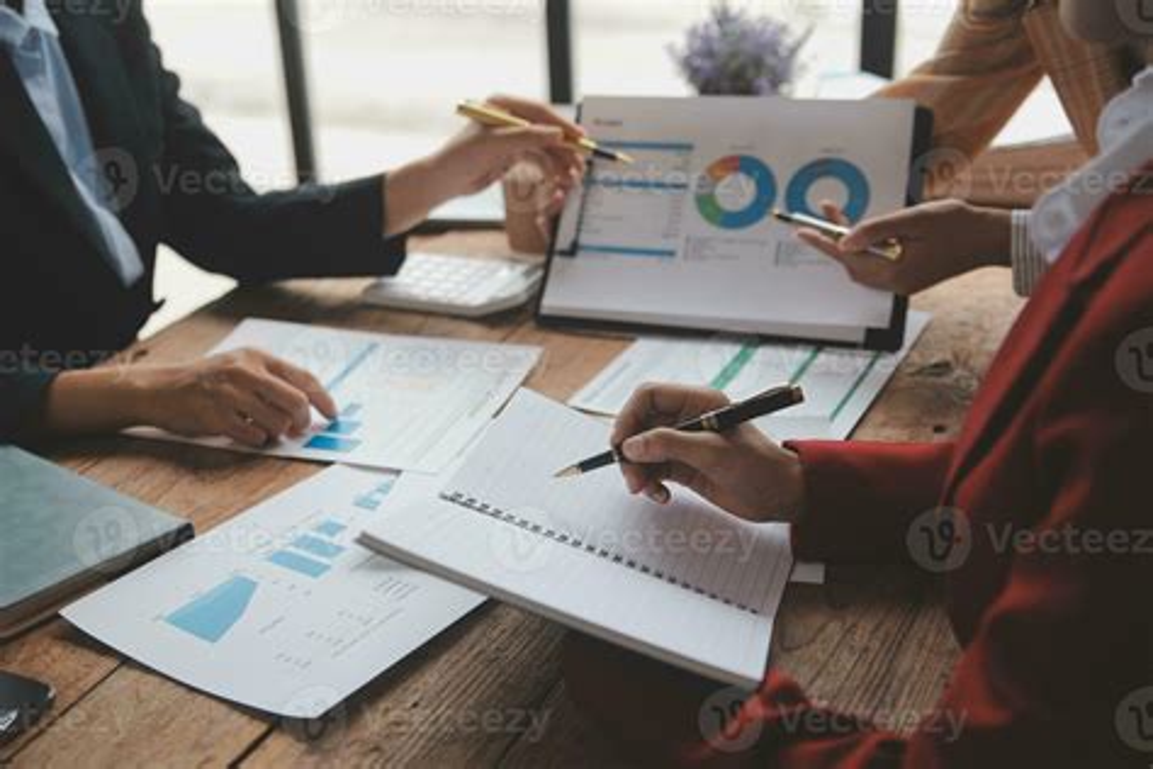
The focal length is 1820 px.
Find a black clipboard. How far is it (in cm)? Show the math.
Location: (869, 337)
Edges: (538, 322), (923, 195)
Apparent size = √((923 − 538)² + (322 − 195)²) = 405 px
Physical size ≈ 28.1 cm
Depth = focal length × physical size ÷ apparent size = 1820 × 28.1 ÷ 405 = 126.3 cm
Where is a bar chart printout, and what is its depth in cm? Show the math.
Location: (278, 602)
Edges: (79, 626), (477, 597)
Apparent size = √((477 − 79)² + (626 − 597)²) = 399 px
Physical size ≈ 21.3 cm
Depth = focal length × physical size ÷ apparent size = 1820 × 21.3 ÷ 399 = 97.2 cm
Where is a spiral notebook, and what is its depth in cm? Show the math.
Location: (599, 546)
Edges: (385, 512), (774, 614)
Apparent size = √((774 − 385)² + (614 − 512)²) = 402 px
Physical size ≈ 21.1 cm
Depth = focal length × physical size ÷ apparent size = 1820 × 21.1 ÷ 402 = 95.5 cm
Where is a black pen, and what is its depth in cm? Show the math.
Location: (706, 424)
Edges: (555, 475), (801, 390)
Apparent size = √((801 − 555)² + (475 − 390)²) = 260 px
Physical size ≈ 14.2 cm
Depth = focal length × physical size ÷ apparent size = 1820 × 14.2 ÷ 260 = 99.4 cm
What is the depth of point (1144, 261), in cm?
78.9
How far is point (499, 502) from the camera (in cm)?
98.0
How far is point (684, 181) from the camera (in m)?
1.348
